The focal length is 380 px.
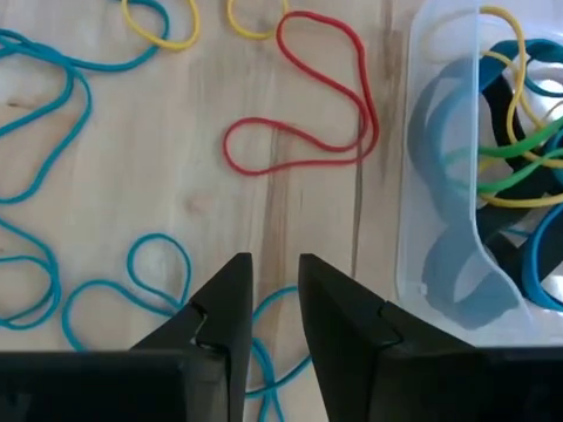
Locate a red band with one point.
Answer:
[374,122]

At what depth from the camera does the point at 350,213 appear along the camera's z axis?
188 mm

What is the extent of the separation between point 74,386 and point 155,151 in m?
0.149

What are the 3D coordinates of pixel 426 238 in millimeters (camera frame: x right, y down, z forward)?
(70, 13, 193)

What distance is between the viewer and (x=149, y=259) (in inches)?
6.37

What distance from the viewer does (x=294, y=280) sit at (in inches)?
6.91

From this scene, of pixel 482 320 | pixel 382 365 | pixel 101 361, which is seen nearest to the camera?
pixel 101 361

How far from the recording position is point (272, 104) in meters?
0.188

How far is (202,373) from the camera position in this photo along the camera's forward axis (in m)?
0.034

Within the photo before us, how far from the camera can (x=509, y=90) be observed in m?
0.198

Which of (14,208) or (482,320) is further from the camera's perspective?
(482,320)

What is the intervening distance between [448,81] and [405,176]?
0.051 m

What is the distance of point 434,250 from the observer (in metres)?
0.175

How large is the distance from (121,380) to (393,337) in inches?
1.82

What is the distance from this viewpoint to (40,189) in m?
0.156

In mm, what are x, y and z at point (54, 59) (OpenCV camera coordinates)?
(-104, -70, 165)

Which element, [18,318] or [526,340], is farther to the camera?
[526,340]

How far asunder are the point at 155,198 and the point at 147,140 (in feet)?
0.091
